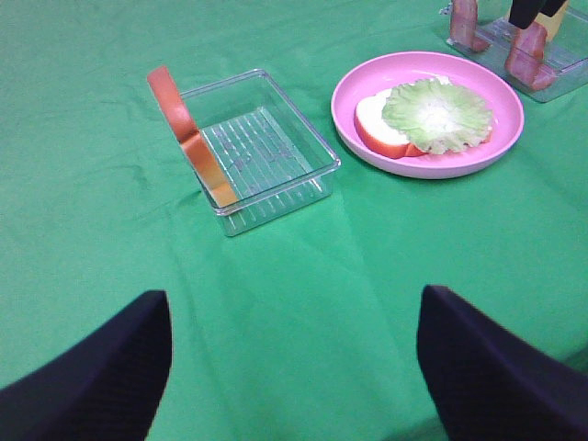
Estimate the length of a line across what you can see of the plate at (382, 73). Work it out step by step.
Physical size ≈ 20.7 cm
Edge pixels: (332, 115), (523, 115)
Apparent size = 523 - 332 = 191 px
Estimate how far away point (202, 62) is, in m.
0.656
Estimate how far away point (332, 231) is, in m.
0.443
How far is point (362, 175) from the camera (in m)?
0.491
